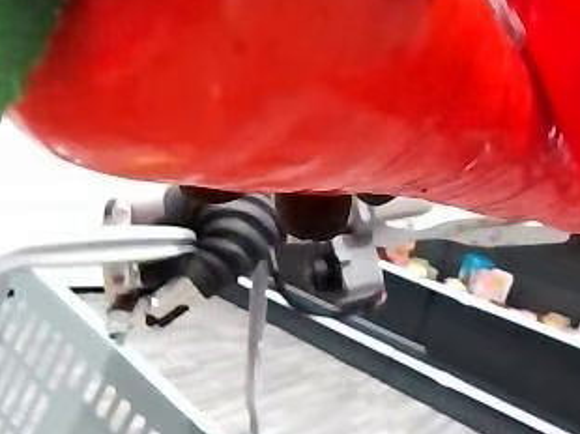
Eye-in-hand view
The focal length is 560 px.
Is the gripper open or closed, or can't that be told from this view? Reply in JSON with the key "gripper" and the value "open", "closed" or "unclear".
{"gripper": "unclear"}
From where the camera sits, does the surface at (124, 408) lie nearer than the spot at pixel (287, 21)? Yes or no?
No
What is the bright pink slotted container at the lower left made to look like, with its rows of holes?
The slotted container at the lower left is grey, not bright pink, and it looks like a plastic basket or crate.
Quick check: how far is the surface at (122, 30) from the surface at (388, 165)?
5 centimeters
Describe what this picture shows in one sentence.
A glossy red object fills the top of the view, partly hiding a mechanical assembly with a black ribbed part, with a grey slotted container at the lower left and blurry colourful items in the background on the right.
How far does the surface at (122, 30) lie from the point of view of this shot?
5 centimeters
